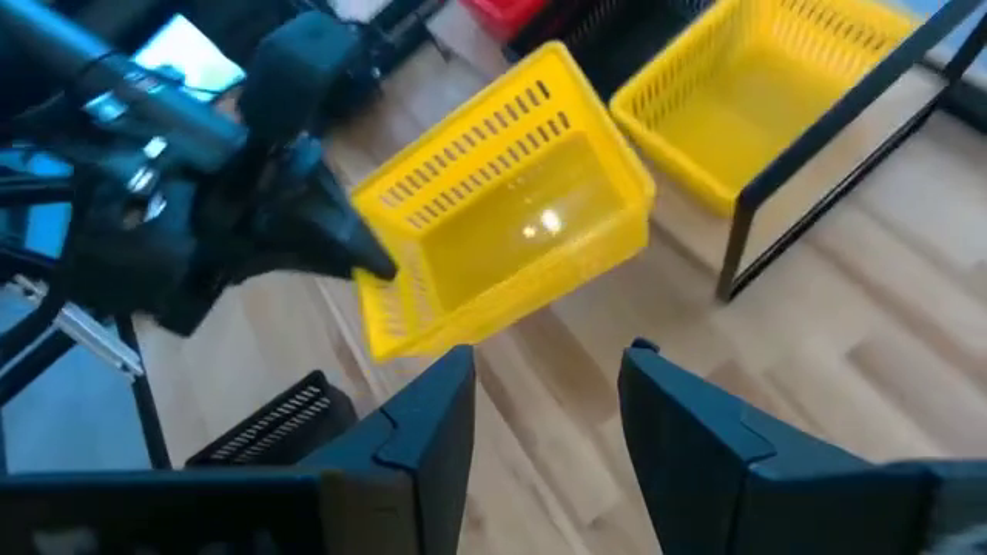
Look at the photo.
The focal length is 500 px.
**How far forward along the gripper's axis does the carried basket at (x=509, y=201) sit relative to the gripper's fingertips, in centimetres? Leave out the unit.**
21.8

